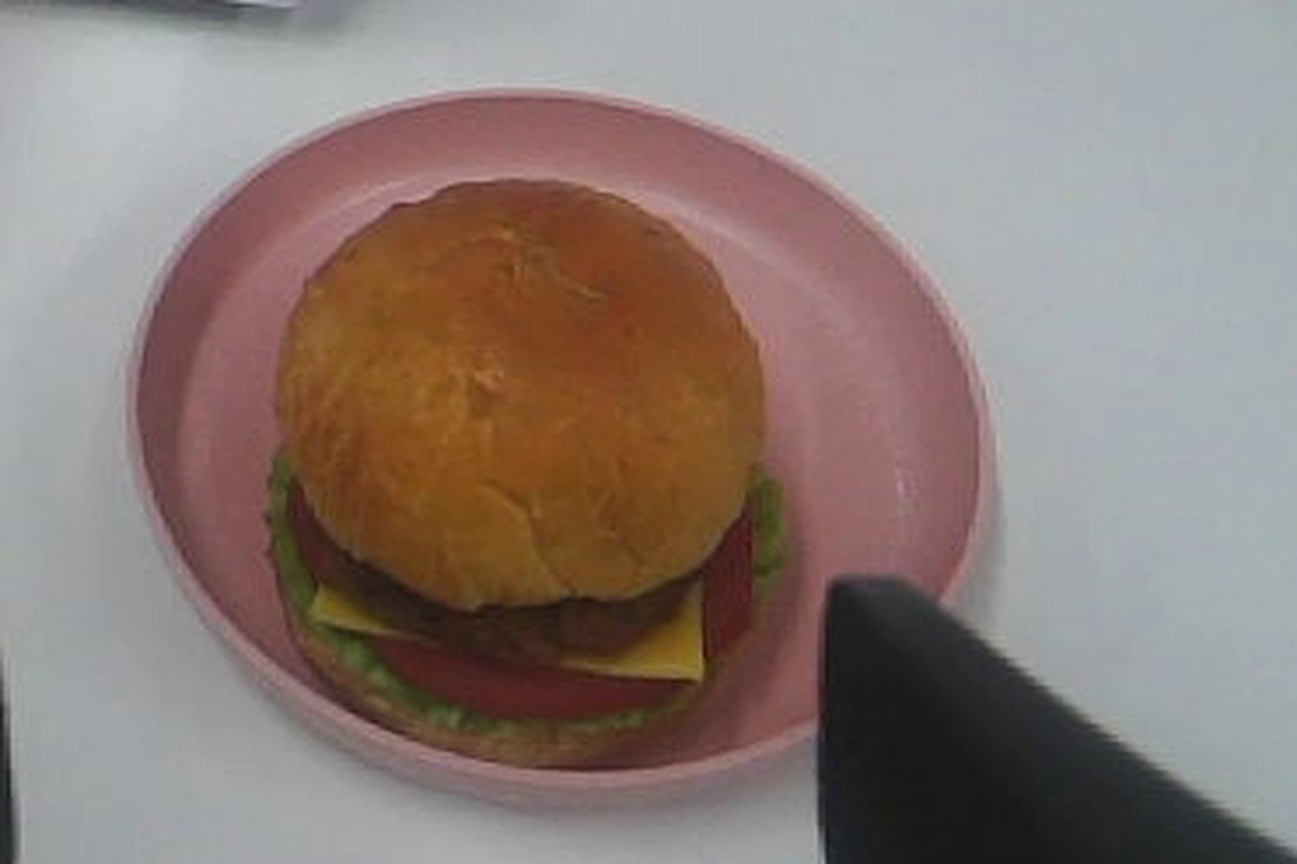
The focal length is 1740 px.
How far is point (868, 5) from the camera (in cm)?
57.0
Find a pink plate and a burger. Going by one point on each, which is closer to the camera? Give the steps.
Pink plate: pixel (875, 445), depth ≈ 43.6 cm
Burger: pixel (526, 540), depth ≈ 33.5 cm
Depths: 33.5 < 43.6
Closer to the camera: burger
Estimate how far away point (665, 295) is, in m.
0.353
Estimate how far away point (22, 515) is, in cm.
42.4
